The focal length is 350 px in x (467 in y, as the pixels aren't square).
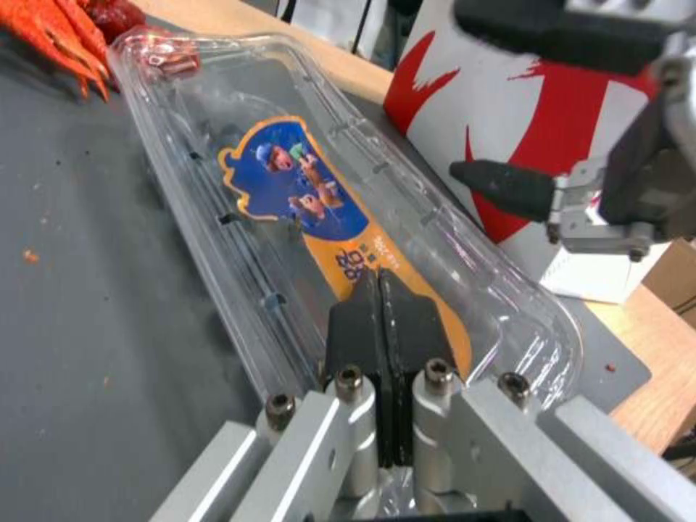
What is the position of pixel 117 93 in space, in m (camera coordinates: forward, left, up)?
(0.201, 0.130, 0.074)

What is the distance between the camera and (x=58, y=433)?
9.0 cm

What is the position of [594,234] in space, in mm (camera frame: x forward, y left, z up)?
(184, -133, 12)

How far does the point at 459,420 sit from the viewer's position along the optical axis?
0.276 ft

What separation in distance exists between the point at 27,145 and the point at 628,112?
1.163ft

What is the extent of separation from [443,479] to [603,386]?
21.2cm

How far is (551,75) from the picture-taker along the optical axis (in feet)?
0.95

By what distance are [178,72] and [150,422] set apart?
0.19 meters

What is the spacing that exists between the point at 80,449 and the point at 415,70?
42.6cm

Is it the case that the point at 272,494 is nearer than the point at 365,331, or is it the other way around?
the point at 272,494

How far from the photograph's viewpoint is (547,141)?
29.3cm

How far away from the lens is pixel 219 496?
0.231ft

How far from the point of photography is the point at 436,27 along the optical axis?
0.40 m

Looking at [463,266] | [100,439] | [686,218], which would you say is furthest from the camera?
[463,266]

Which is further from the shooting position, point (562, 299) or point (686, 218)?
point (562, 299)

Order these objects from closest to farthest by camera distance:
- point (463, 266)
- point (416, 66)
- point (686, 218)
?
point (686, 218) → point (463, 266) → point (416, 66)

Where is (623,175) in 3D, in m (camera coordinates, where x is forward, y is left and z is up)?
(0.164, -0.133, 0.032)

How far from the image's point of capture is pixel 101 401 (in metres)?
0.10

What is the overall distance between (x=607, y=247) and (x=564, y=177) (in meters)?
0.04

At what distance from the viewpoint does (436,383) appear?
0.09 m

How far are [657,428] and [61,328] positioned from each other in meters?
0.33

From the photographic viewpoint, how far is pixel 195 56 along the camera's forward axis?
24.4 cm

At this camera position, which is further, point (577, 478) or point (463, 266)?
point (463, 266)
